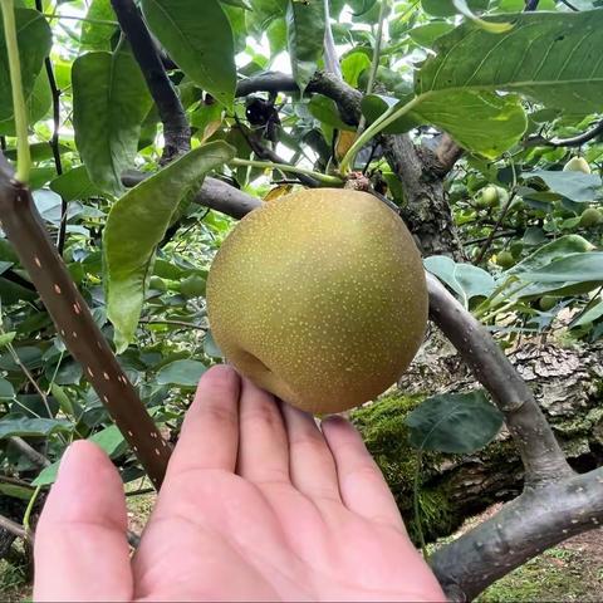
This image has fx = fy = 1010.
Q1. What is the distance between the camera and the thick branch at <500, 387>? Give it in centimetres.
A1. 55.7

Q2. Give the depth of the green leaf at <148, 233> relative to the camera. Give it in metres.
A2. 0.470

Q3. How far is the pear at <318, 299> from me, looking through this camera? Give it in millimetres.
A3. 467

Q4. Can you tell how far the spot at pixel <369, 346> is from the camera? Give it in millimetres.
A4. 474

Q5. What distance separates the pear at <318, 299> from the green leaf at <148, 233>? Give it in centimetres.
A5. 8.5

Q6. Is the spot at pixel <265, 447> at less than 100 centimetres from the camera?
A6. yes

